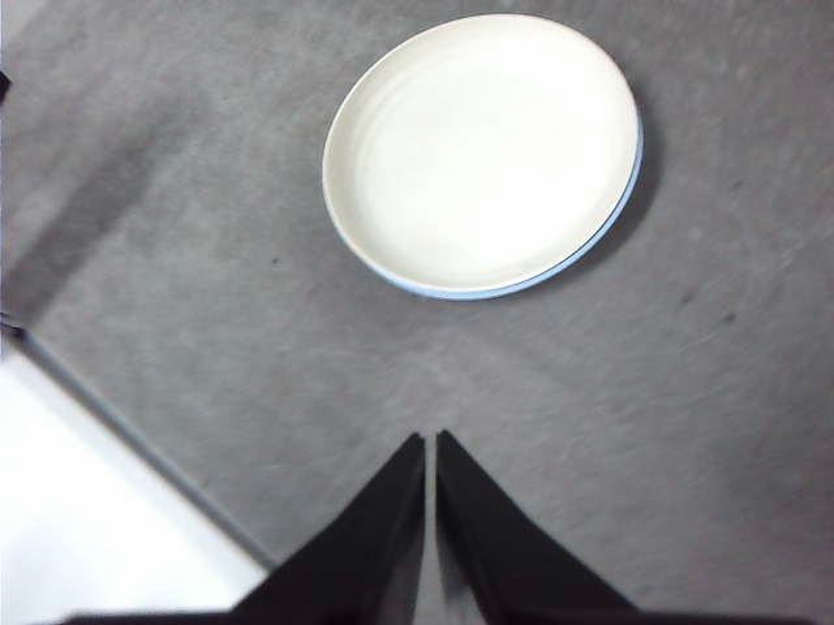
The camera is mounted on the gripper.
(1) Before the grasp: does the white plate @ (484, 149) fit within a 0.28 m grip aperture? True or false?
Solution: true
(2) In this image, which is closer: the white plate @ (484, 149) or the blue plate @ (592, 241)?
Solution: the blue plate
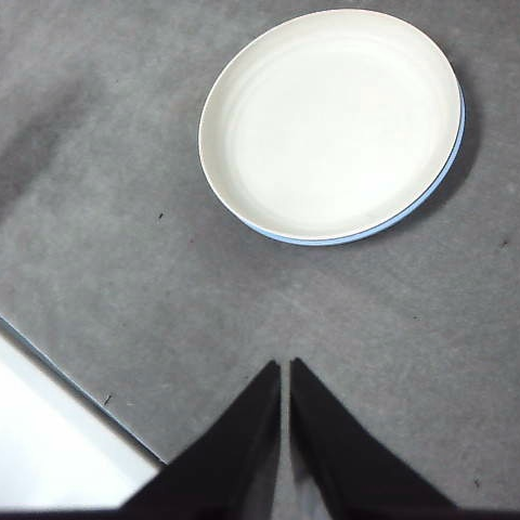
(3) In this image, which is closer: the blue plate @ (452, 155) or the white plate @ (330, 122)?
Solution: the blue plate
